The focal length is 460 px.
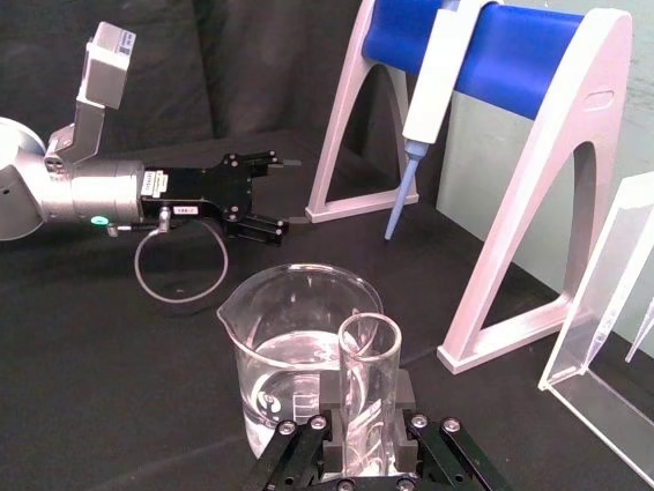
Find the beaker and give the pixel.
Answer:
(296, 352)

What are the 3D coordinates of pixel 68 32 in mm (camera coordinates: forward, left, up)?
(667, 382, 315)

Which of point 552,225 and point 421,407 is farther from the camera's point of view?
point 552,225

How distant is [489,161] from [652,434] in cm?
66.5

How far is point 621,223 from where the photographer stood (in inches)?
11.15

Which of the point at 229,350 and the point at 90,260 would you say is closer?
the point at 229,350

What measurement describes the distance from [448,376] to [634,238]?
180 mm

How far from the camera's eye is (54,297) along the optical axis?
0.456 meters

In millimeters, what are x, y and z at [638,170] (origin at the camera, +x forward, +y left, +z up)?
(655, -454, 110)

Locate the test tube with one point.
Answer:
(369,363)

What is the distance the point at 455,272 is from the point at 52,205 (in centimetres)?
40.3

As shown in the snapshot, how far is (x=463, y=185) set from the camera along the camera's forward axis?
1.004 meters

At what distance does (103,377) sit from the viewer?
1.229 feet

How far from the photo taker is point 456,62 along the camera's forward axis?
360 mm

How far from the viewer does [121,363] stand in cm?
38.8

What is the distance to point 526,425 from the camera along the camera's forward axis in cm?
35.0

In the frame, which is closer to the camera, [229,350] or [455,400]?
[455,400]

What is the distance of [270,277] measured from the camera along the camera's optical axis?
301 millimetres

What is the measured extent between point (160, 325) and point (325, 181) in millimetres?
263
